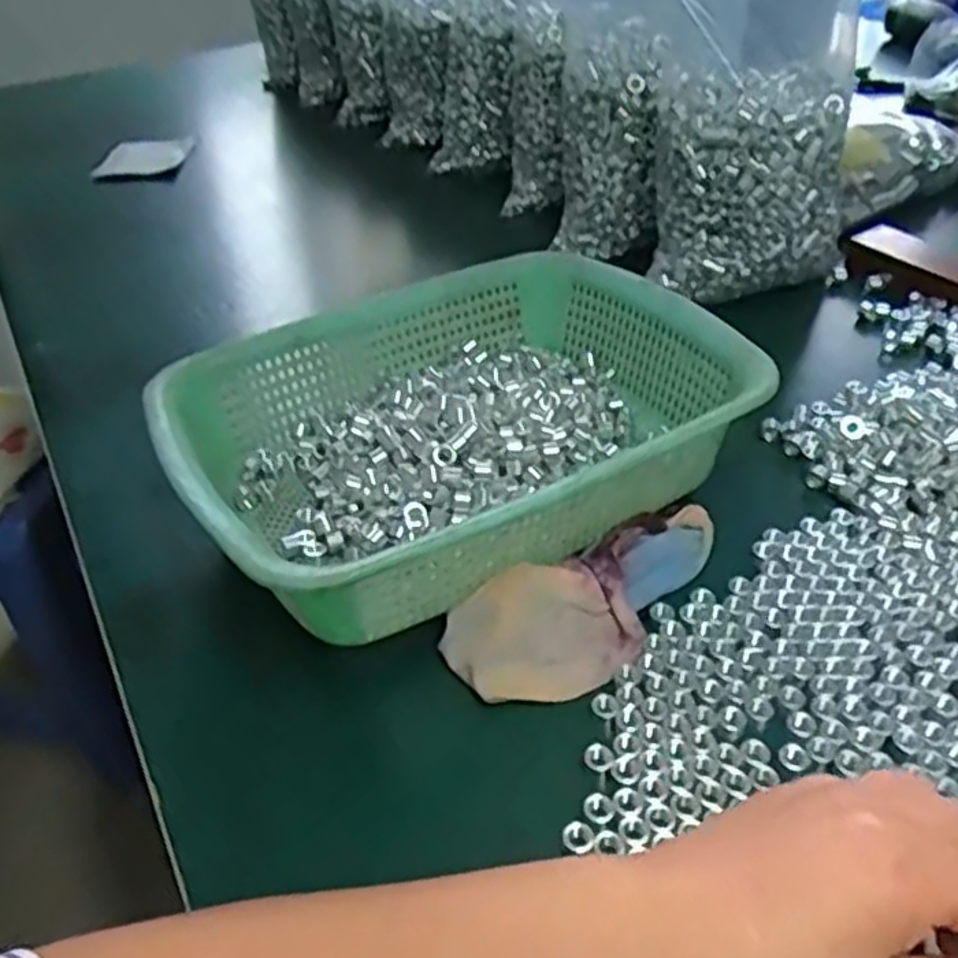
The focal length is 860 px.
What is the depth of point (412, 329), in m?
0.439
